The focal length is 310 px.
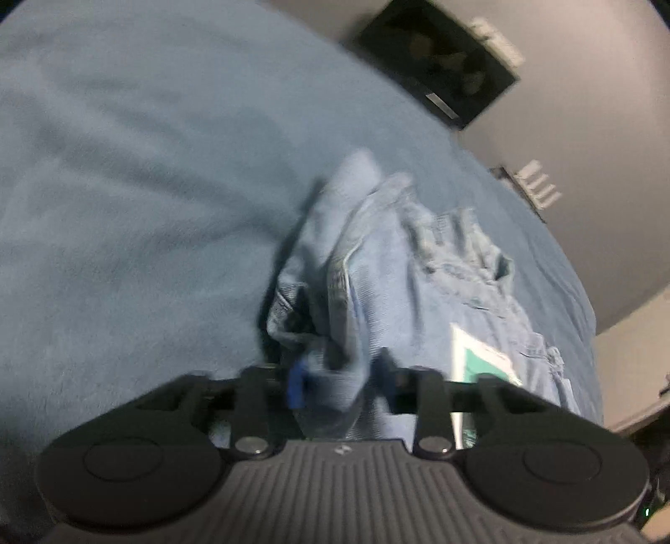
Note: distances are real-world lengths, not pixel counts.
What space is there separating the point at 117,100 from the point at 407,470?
29.4cm

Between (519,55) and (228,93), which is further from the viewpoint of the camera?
(519,55)

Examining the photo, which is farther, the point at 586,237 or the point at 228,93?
the point at 586,237

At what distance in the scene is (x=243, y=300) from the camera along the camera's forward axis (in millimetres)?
174

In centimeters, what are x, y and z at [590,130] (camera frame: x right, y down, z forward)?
(142.4, -85.8, 119.8)

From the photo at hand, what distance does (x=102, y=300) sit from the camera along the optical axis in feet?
0.401

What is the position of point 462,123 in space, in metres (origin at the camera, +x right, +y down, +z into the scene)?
(0.616, -0.799, 1.362)

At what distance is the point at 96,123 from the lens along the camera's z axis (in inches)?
6.04

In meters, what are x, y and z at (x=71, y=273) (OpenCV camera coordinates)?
(-0.135, -0.004, 0.114)

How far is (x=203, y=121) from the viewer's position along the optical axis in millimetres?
223

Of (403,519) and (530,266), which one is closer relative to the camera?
(403,519)

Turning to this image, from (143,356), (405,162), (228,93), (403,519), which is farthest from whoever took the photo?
(405,162)

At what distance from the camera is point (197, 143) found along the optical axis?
207mm

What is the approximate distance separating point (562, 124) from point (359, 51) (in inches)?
46.91

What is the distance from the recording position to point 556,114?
48.56 inches

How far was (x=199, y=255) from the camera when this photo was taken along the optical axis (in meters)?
0.168

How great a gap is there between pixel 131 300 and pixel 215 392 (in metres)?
0.086

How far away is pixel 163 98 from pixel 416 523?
0.306 meters

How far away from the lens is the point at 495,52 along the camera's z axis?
1.054m

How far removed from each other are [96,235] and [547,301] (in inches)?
31.65

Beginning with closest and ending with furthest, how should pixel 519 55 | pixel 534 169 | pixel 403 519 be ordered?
pixel 403 519, pixel 519 55, pixel 534 169

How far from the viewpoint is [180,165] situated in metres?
0.187

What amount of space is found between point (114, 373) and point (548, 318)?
0.736 meters
